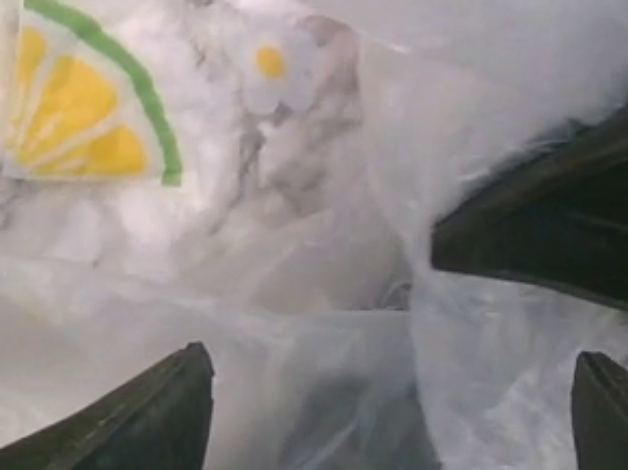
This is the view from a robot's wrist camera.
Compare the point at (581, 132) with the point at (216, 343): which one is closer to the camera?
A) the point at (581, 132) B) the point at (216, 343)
A) the point at (581, 132)
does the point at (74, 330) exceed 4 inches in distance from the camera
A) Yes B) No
A) Yes
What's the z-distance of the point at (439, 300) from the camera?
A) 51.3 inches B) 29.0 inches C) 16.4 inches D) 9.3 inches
D) 9.3 inches
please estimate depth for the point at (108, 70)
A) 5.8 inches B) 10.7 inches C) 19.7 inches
B) 10.7 inches
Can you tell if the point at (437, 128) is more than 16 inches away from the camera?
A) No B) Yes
A) No
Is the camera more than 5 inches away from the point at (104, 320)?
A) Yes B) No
A) Yes
